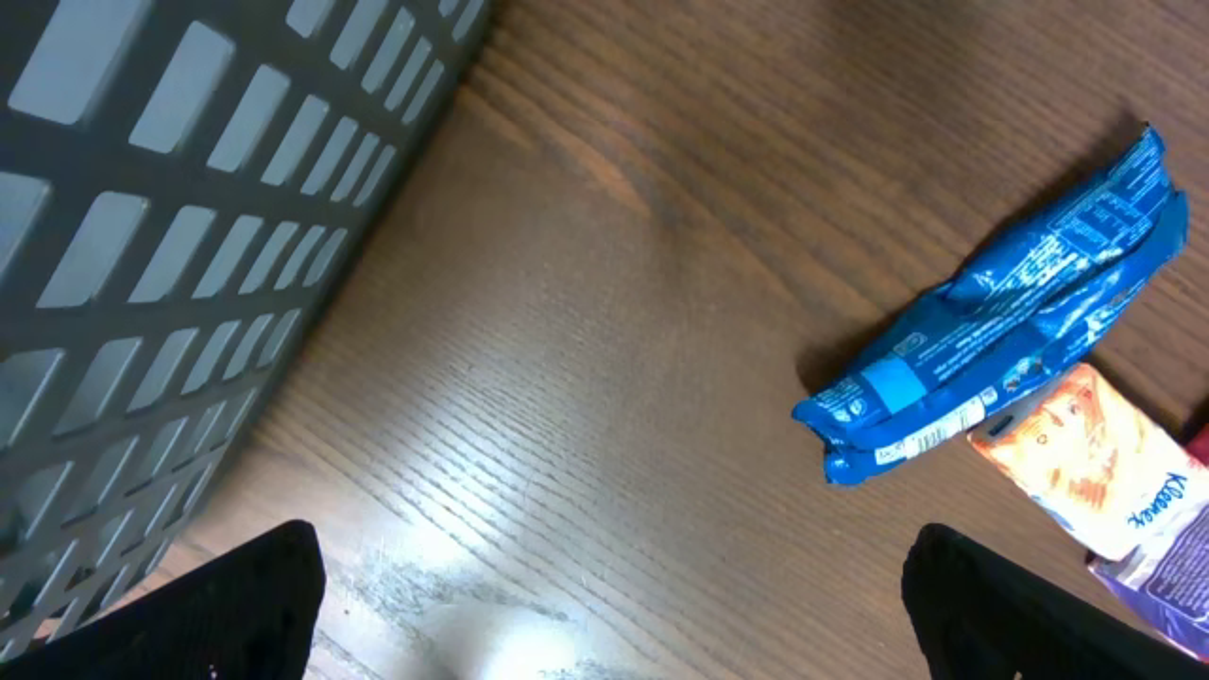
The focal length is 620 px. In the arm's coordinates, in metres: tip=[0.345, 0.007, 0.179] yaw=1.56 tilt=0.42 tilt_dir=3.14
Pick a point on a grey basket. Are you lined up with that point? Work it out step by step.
Grey basket: pixel (216, 121)
Where the gripper would land: (607, 397)
Error right in the image ≈ -0.086 m
Error up in the image ≈ 0.079 m
Image right, in the arm's axes = (cos(yaw), sin(yaw)) = (cos(1.56), sin(1.56)) = (0.011, 1.000)
Image up, in the arm's axes = (-sin(yaw), cos(yaw)) = (-1.000, 0.011)
Move = error right × image right + error up × image up = -0.086 × (0.011, 1.000) + 0.079 × (-1.000, 0.011) = (-0.080, -0.085) m
New position = tip + move = (0.345, 0.007) + (-0.080, -0.085) = (0.265, -0.078) m
Length of the move = √((-0.080)² + (-0.085)²) = 0.117 m
Lined up (within 0.02 m)? 0.117 ≥ 0.02, so no
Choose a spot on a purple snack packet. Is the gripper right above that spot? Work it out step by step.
Purple snack packet: pixel (1157, 578)
Where the gripper would land: (607, 397)
Error right in the image ≈ 0.230 m
Error up in the image ≈ -0.069 m
Image right, in the arm's axes = (cos(yaw), sin(yaw)) = (cos(1.56), sin(1.56)) = (0.011, 1.000)
Image up, in the arm's axes = (-sin(yaw), cos(yaw)) = (-1.000, 0.011)
Move = error right × image right + error up × image up = 0.230 × (0.011, 1.000) + (-0.069) × (-1.000, 0.011) = (0.072, 0.229) m
New position = tip + move = (0.345, 0.007) + (0.072, 0.229) = (0.417, 0.236) m
Length of the move = √(0.072² + 0.229²) = 0.240 m
Lined up (within 0.02 m)? 0.240 ≥ 0.02, so no
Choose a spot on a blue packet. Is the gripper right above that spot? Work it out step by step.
Blue packet: pixel (1009, 322)
Where the gripper would land: (607, 397)
Error right in the image ≈ 0.169 m
Error up in the image ≈ 0.038 m
Image right, in the arm's axes = (cos(yaw), sin(yaw)) = (cos(1.56), sin(1.56)) = (0.011, 1.000)
Image up, in the arm's axes = (-sin(yaw), cos(yaw)) = (-1.000, 0.011)
Move = error right × image right + error up × image up = 0.169 × (0.011, 1.000) + 0.038 × (-1.000, 0.011) = (-0.036, 0.169) m
New position = tip + move = (0.345, 0.007) + (-0.036, 0.169) = (0.309, 0.176) m
Length of the move = √((-0.036)² + 0.169²) = 0.173 m
Lined up (within 0.02 m)? 0.173 ≥ 0.02, so no
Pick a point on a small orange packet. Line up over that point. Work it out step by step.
Small orange packet: pixel (1072, 442)
Where the gripper would land: (607, 397)
Error right in the image ≈ 0.193 m
Error up in the image ≈ -0.012 m
Image right, in the arm's axes = (cos(yaw), sin(yaw)) = (cos(1.56), sin(1.56)) = (0.011, 1.000)
Image up, in the arm's axes = (-sin(yaw), cos(yaw)) = (-1.000, 0.011)
Move = error right × image right + error up × image up = 0.193 × (0.011, 1.000) + (-0.012) × (-1.000, 0.011) = (0.014, 0.193) m
New position = tip + move = (0.345, 0.007) + (0.014, 0.193) = (0.359, 0.200) m
Length of the move = √(0.014² + 0.193²) = 0.194 m
Lined up to begin with (within 0.02 m)? 0.194 ≥ 0.02, so no
